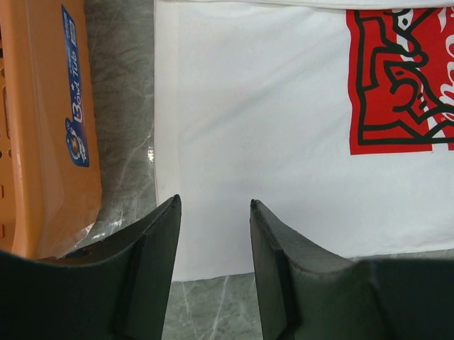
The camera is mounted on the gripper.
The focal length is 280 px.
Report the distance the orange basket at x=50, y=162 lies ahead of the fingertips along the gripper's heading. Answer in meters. roughly 0.030 m
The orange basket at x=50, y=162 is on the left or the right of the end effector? left
